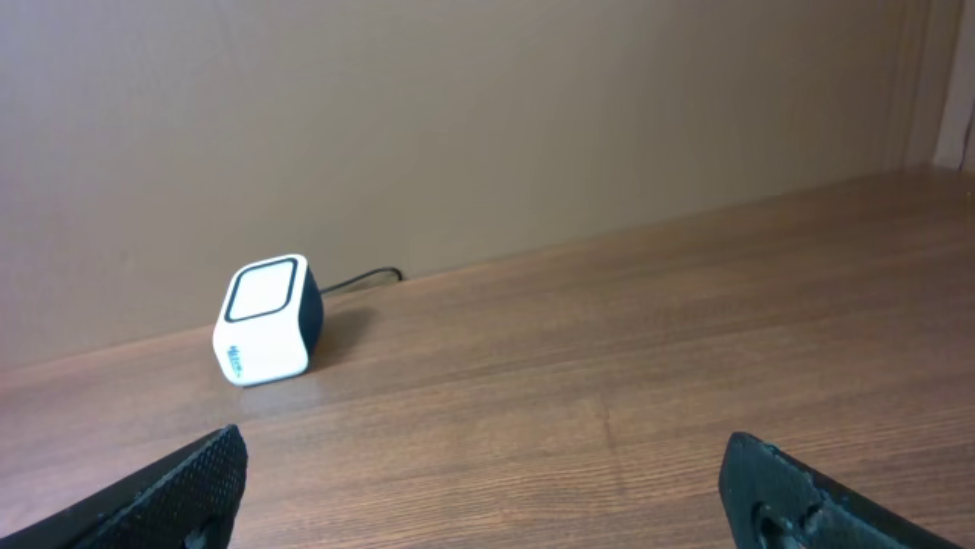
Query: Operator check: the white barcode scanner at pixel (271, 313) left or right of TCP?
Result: That's left.
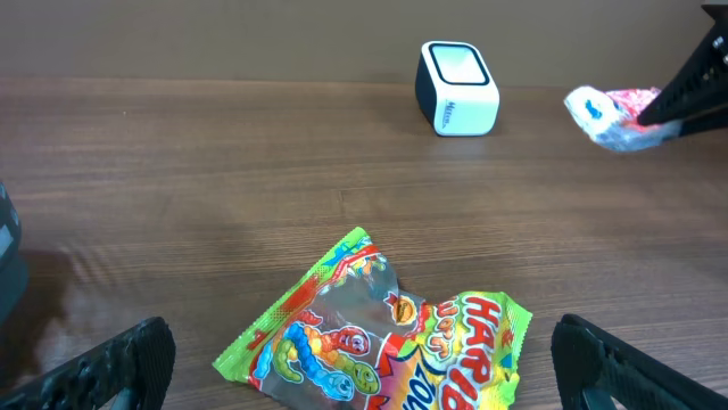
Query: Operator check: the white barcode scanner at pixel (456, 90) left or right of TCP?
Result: That's right.
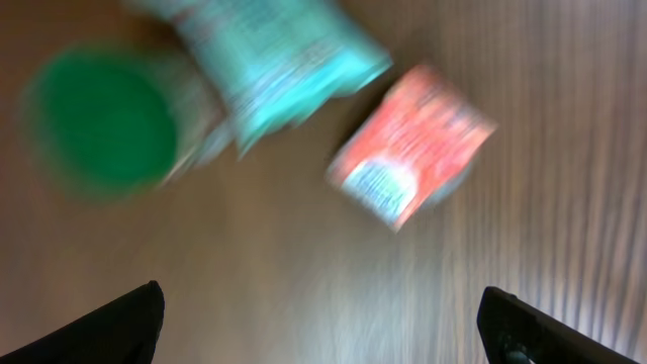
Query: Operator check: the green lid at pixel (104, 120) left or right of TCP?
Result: That's left.
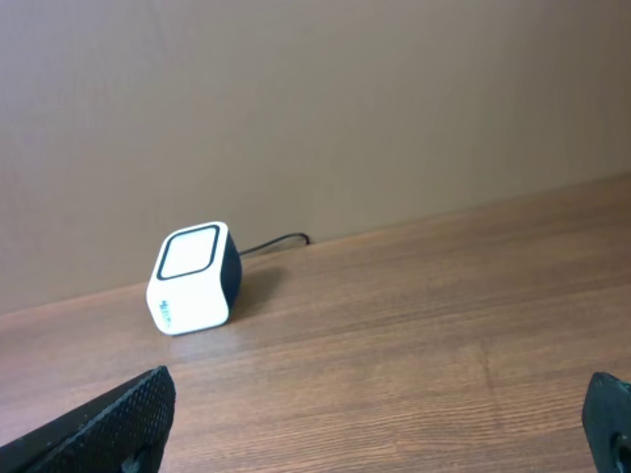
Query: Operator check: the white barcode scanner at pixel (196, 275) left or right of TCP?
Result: That's left.
